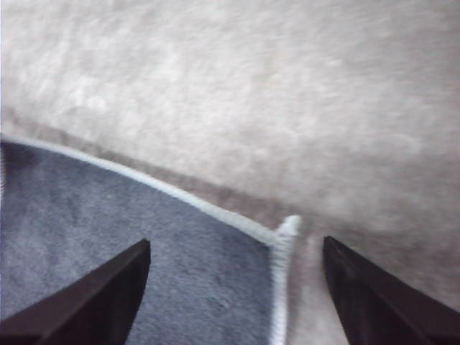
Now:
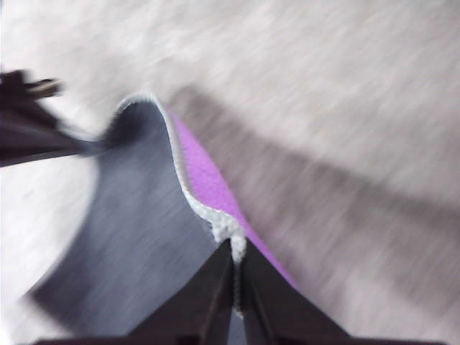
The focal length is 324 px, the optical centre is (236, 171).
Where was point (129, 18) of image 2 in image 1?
[35, 63]
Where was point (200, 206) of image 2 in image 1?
moved
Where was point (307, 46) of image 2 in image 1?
[217, 103]
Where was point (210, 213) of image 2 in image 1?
moved
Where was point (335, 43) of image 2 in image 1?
[244, 102]
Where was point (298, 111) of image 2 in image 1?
[211, 173]
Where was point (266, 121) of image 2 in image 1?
[178, 184]
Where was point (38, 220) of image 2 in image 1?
out of view
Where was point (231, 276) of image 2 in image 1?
on the gripper
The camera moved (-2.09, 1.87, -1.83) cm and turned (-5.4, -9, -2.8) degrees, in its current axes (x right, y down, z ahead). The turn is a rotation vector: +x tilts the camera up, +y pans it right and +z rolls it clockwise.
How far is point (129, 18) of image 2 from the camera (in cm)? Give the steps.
Match in image 1: (35, 63)
Lens distortion: small
Without the rotation = (35, 63) rotated by (5.4, 9, 2.8) degrees = (100, 30)
Shift in x = 100 - 129 = -29 px
Pixels from centre = 100 - 236 = -136 px
Depth = (focal length × move right - pixels from centre × move ahead) / shift = (324 × (-2.09) - (-136) × (-1.83)) / (-29) = (-677.16 - 248.88) / (-29) = -926.04 / (-29) = 31.9 cm
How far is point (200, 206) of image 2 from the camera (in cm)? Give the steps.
Match in image 1: it moved, so can't triangulate
Depth by eye ≈ 14.3 cm
